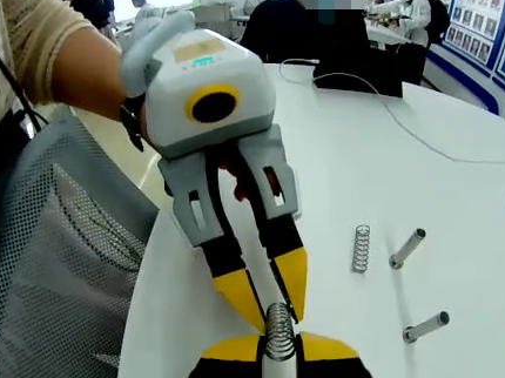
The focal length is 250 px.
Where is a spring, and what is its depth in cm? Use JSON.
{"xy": [276, 331], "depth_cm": 12.7}
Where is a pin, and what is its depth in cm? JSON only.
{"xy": [408, 245], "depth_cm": 21.2}
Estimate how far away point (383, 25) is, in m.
1.84
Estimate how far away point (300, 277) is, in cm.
14.8
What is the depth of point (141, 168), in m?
1.51
